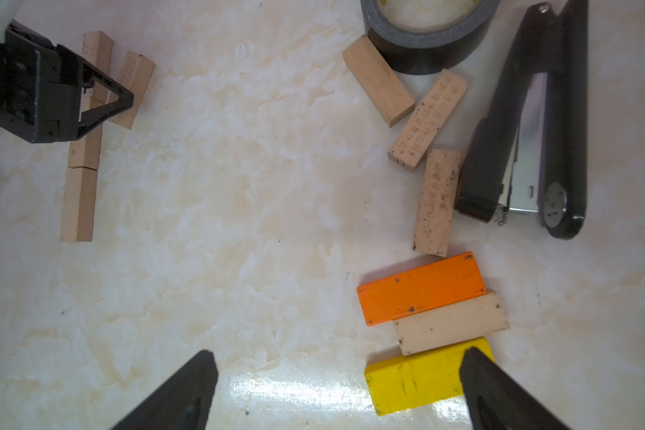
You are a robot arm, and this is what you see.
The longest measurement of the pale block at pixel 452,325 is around 75 millimetres.
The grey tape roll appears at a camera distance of 192 millimetres.
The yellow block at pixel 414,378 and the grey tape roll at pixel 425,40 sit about 232 millimetres from each other.
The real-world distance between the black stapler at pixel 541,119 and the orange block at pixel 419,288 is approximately 137 millimetres.
